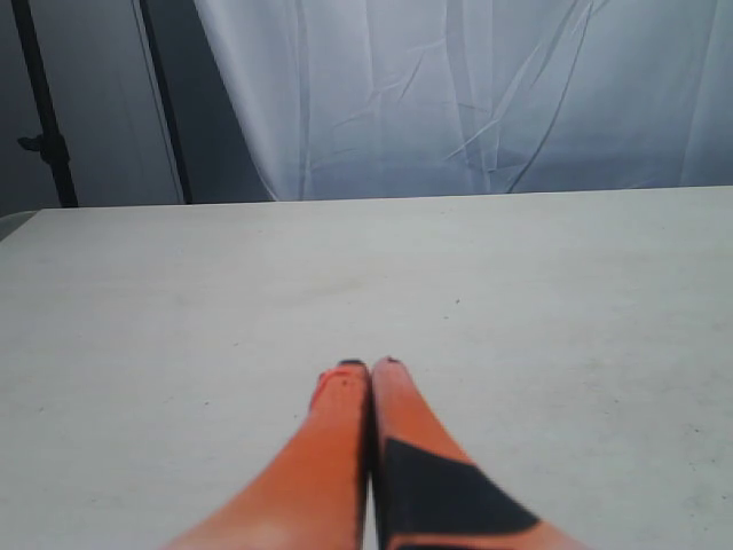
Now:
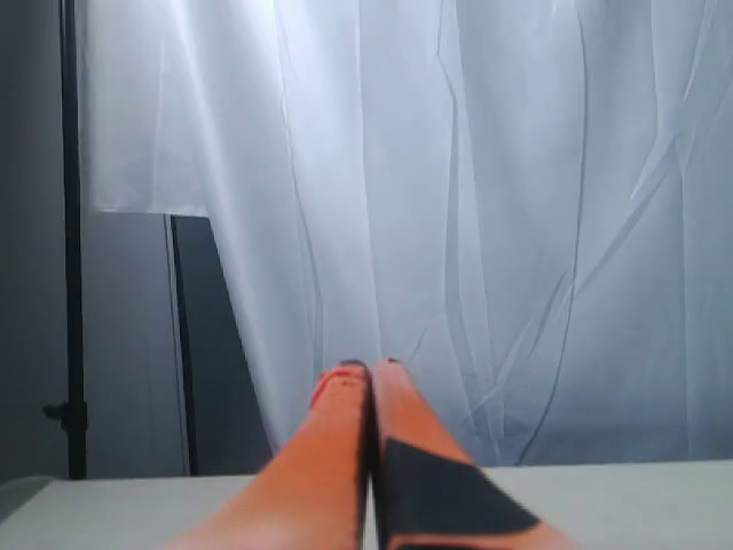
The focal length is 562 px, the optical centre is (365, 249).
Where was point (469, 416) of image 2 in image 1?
[462, 149]
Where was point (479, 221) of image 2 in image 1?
out of view
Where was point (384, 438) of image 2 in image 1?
on the gripper
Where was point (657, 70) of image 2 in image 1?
out of view
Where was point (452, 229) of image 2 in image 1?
out of view
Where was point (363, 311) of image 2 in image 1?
[353, 33]
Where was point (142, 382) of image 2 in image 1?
[123, 121]
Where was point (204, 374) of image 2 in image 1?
[187, 114]
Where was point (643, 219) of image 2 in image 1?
out of view
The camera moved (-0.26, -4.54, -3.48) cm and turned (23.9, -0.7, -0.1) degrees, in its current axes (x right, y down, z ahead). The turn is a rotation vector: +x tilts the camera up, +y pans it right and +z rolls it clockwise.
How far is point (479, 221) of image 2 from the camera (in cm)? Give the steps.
In image 1: out of view, so can't triangulate
Depth by eye ≈ 75.2 cm
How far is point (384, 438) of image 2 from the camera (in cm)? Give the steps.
In image 1: it moves with the camera, so can't triangulate
Depth by eye ≈ 8.7 cm
